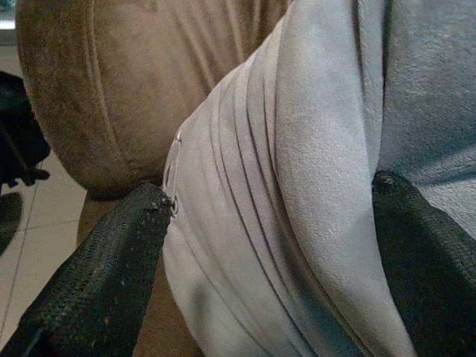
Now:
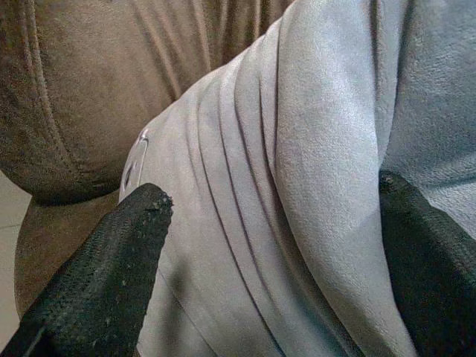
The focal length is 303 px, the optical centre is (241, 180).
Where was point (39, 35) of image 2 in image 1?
[97, 47]
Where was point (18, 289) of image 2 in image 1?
hidden
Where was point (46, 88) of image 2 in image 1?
[103, 94]
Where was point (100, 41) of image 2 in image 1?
[146, 49]
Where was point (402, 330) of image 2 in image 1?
moved
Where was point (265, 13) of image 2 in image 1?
hidden
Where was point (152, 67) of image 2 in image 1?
[191, 70]
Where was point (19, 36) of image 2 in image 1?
[81, 50]
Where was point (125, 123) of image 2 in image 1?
[169, 123]
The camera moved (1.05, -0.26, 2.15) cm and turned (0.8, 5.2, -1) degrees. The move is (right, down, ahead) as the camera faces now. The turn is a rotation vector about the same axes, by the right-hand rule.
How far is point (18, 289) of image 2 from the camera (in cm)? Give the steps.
In image 1: hidden, so can't triangulate
Depth by eye ≈ 30.4 cm
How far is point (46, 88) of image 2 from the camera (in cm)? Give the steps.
In image 1: (103, 94)
Lens distortion: small
Without the rotation = (103, 94) rotated by (-0.8, -5.2, 1) degrees = (71, 92)
Parallax in x = 71 - 46 = 25 px
Pixels from centre = 71 - 241 = -170 px
Depth = (focal length × move right - pixels from centre × move ahead) / parallax = (303 × 1.05 - (-170) × 2.15) / 25 = (318.15 - (-365.5)) / 25 = 683.65 / 25 = 27.3 cm
